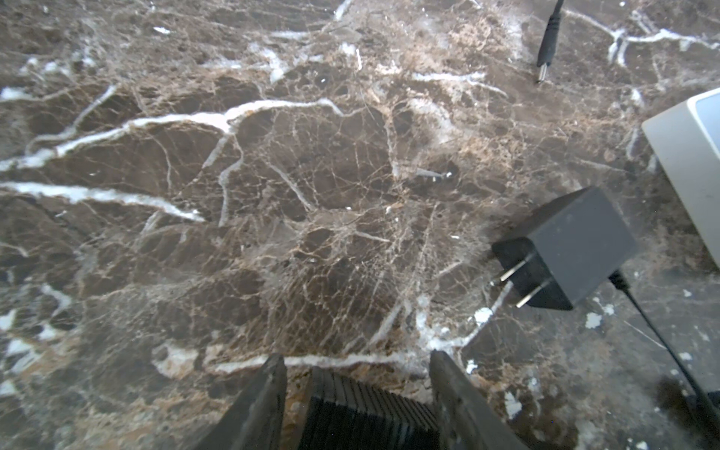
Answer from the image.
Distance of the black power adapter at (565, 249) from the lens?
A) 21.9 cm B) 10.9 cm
B
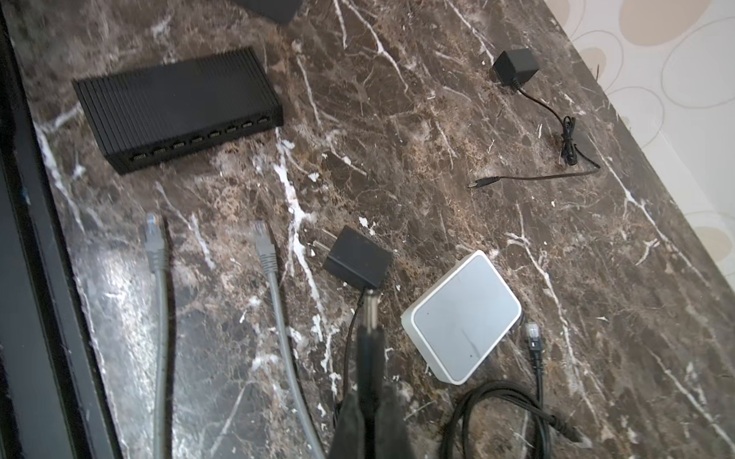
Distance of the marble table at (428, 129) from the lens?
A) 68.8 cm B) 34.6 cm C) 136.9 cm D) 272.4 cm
B
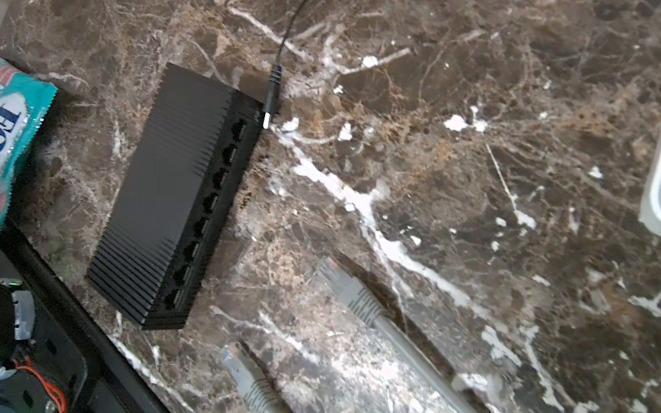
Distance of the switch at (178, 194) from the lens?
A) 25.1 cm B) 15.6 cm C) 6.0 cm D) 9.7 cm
A
